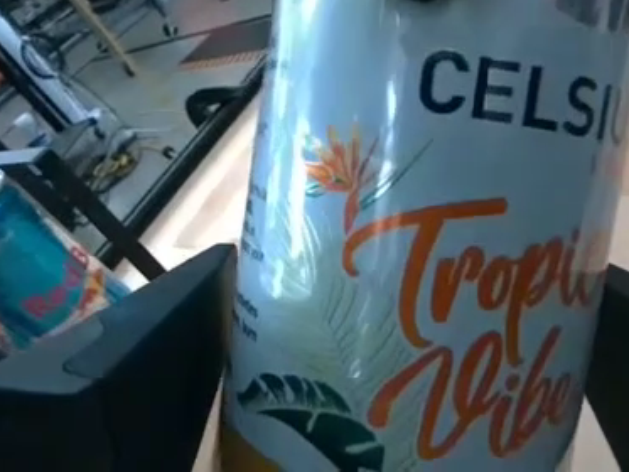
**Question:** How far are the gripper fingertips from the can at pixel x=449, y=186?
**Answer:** About 4.9 centimetres.

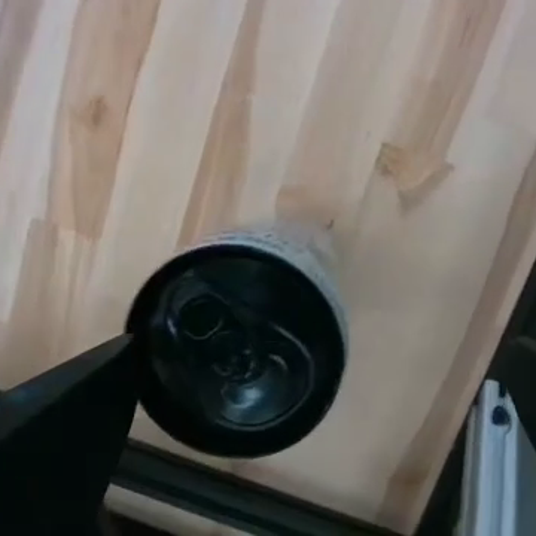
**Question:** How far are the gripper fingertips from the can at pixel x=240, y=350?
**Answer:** About 2.1 centimetres.

